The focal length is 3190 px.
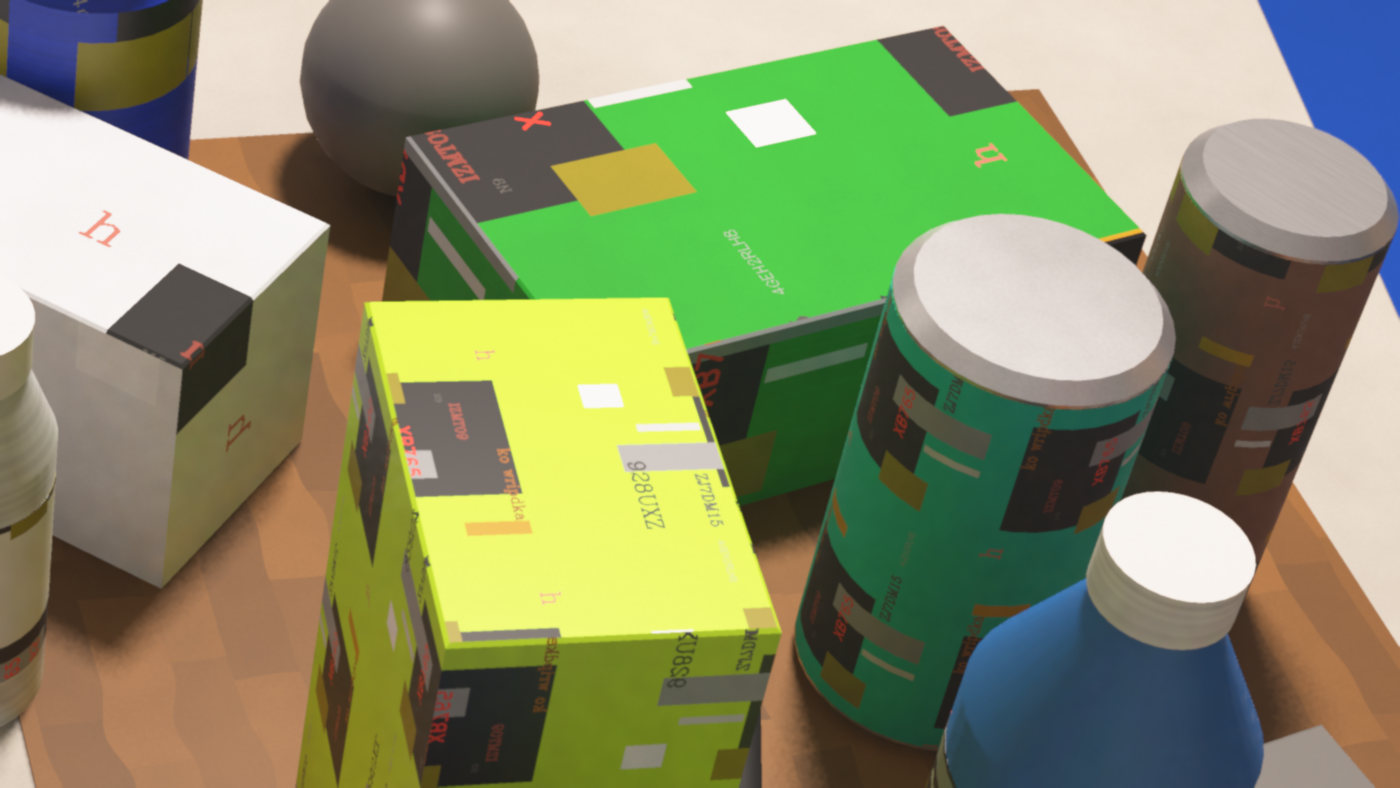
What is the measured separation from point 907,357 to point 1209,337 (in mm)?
87

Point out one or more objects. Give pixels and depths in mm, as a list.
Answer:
- ball [410, 76]: 859 mm

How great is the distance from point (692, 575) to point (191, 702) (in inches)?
7.81

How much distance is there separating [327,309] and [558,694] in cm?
29.8

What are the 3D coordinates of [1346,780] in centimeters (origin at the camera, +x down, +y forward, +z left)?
(8.9, 73.7, -14.9)

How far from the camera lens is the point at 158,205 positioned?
2.524ft

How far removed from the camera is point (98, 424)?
2.466 feet

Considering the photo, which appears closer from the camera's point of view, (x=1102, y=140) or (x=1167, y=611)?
(x=1167, y=611)

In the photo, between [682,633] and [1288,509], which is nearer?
[682,633]

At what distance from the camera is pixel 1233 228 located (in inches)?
29.19

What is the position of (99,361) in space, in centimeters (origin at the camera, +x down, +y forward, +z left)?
(-0.8, 73.9, 13.9)

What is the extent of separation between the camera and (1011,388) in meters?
0.70

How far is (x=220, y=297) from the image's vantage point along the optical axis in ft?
2.46

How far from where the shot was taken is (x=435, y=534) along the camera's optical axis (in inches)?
23.29

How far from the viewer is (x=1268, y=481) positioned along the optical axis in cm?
78.9

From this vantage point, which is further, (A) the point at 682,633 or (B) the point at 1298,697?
(B) the point at 1298,697

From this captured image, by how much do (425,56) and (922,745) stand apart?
23.4cm

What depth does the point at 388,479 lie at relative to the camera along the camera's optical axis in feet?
2.03
